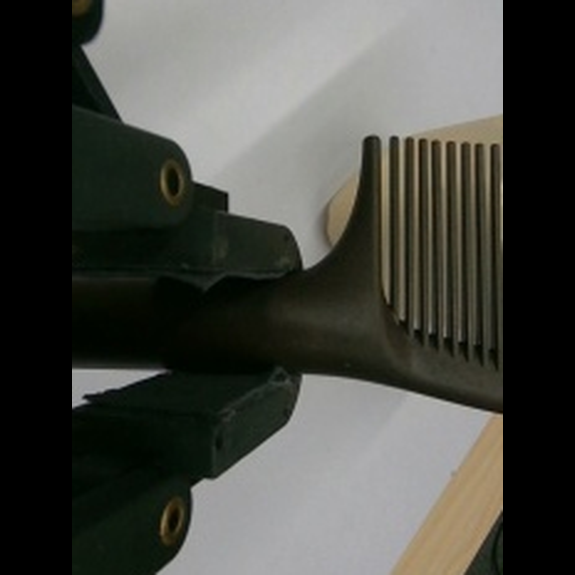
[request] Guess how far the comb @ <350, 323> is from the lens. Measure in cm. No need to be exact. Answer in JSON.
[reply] {"estimate_cm": 9}
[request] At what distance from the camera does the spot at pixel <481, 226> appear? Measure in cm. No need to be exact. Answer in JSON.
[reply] {"estimate_cm": 9}
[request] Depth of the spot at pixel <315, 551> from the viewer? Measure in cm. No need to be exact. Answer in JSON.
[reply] {"estimate_cm": 30}
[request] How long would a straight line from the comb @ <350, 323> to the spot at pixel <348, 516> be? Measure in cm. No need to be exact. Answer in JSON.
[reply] {"estimate_cm": 26}
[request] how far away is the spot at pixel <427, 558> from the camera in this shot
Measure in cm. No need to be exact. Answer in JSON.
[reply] {"estimate_cm": 39}
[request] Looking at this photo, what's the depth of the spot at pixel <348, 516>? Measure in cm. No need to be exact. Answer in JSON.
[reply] {"estimate_cm": 31}
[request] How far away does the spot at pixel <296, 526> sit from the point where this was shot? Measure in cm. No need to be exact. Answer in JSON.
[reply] {"estimate_cm": 29}
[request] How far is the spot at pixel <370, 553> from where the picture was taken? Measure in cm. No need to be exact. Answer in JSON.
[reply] {"estimate_cm": 32}
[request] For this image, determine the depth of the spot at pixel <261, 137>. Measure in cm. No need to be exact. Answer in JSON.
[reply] {"estimate_cm": 26}
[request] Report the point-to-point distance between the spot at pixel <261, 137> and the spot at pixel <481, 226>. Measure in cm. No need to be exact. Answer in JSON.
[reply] {"estimate_cm": 19}
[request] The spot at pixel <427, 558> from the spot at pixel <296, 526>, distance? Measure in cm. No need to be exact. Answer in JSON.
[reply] {"estimate_cm": 15}
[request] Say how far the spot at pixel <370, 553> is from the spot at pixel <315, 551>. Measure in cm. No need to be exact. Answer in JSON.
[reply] {"estimate_cm": 4}
